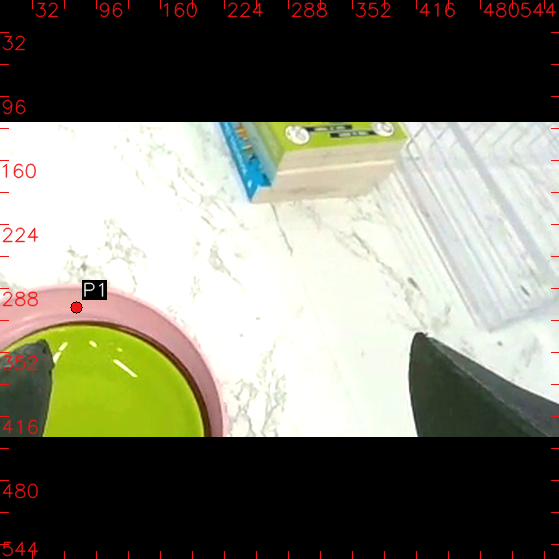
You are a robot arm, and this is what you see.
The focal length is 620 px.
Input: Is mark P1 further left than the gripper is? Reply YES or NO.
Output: YES.
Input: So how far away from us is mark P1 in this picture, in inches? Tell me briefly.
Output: That's 17.8 inches.
